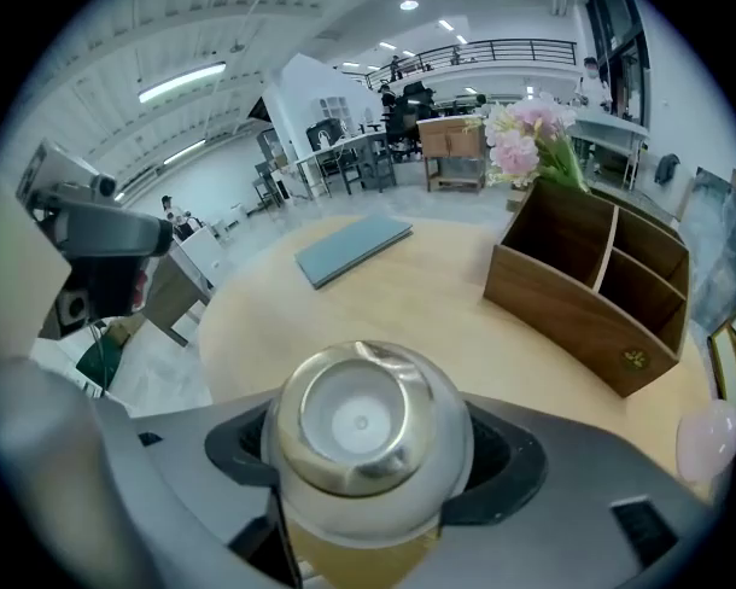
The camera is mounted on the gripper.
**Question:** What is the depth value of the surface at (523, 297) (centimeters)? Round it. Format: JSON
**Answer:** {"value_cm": 14}

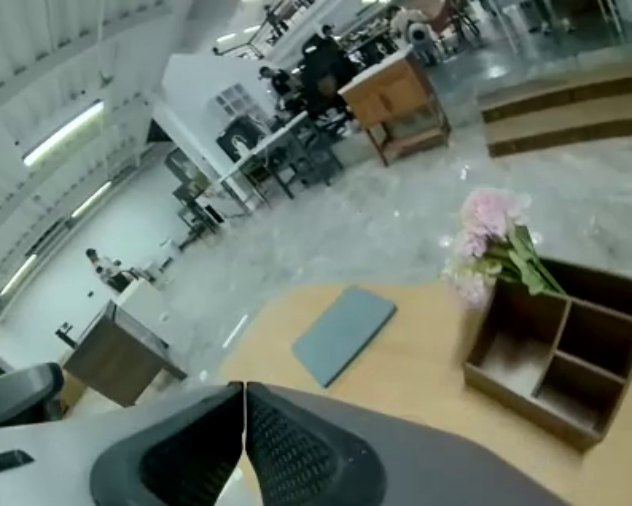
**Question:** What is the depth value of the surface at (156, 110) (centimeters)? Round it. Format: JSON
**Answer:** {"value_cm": 327}

